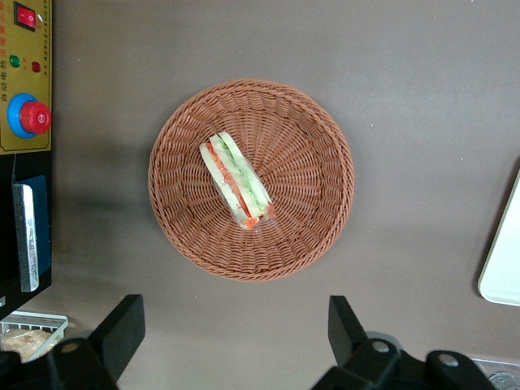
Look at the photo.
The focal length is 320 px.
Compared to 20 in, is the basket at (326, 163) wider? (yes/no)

No.

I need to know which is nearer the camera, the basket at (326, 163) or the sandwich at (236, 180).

The sandwich.

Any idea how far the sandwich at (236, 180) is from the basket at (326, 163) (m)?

0.146 m.

